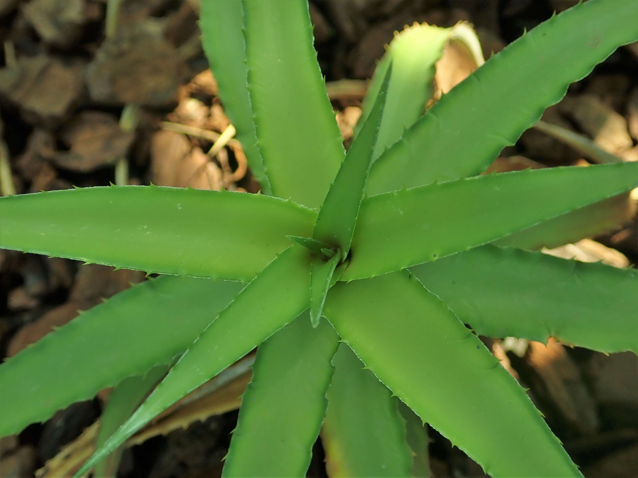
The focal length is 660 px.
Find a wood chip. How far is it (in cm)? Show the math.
Pixel: (563, 384)
Edge pixels: (536, 342), (594, 431)
Size in the image = √((594 − 536)² + (431 − 342)²) = 106 px
Actual size ≈ 5.0 cm
Distance = focal length × actual size / size in the image = 660 × 5.0 / 106 = 31.1 cm
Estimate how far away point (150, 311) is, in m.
0.25
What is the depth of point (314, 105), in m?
0.24
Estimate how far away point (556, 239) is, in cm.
28.5
